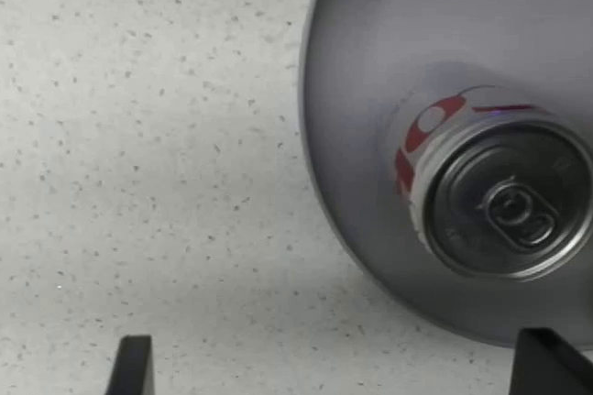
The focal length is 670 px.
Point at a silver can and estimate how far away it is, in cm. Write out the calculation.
Location: (497, 177)
Endpoints: (429, 249), (545, 110)
Size in the image = sqrt((545 - 429)^2 + (249 - 110)^2) = 181 px
Real size ≈ 5.3 cm
Depth = focal length * real size / size in the image = 670 * 5.3 / 181 = 19.6 cm
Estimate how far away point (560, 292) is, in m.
0.33
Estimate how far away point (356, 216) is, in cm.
31.4
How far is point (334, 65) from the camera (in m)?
0.29
